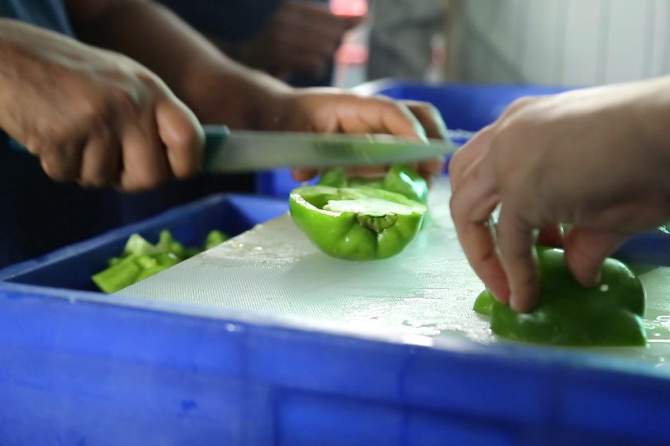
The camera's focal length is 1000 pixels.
The depth of the green bell pepper located at (573, 307) is 20.7 inches.
The depth of the knife is 27.1 inches.
The depth of the surface at (396, 294) is 23.6 inches.
The depth of the surface at (166, 132) is 24.1 inches.
The depth of the surface at (172, 50) is 33.4 inches.
The depth of the surface at (335, 351) is 18.9 inches.
The distance separating the green bell pepper located at (573, 307) and the knife located at (311, 150) is roughly 9.2 inches.
